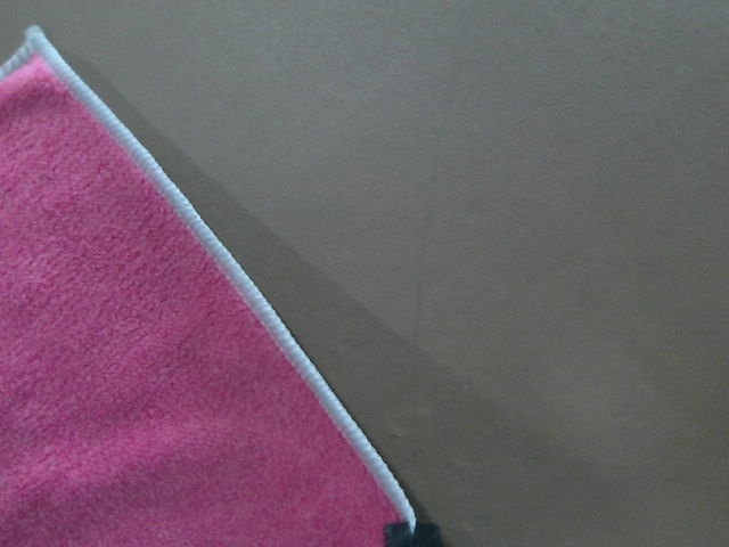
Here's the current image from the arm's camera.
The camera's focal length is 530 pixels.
the surface at [319, 250]–the surface at [357, 108] distance (mm): 52
line length the surface at [229, 132] to the surface at [653, 80] (mm): 146
range to the surface at [357, 108] (mm): 186
